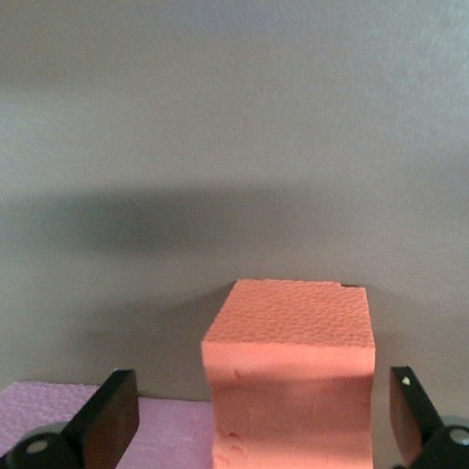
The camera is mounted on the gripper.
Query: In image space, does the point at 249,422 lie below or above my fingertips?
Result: below
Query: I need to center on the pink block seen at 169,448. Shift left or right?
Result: left
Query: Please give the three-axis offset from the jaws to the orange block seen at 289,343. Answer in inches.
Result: right by 0.4 inches, up by 0.8 inches, back by 0.8 inches
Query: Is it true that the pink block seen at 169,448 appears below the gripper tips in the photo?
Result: yes
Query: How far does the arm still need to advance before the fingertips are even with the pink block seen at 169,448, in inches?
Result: 0.7 inches
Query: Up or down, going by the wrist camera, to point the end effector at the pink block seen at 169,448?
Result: down
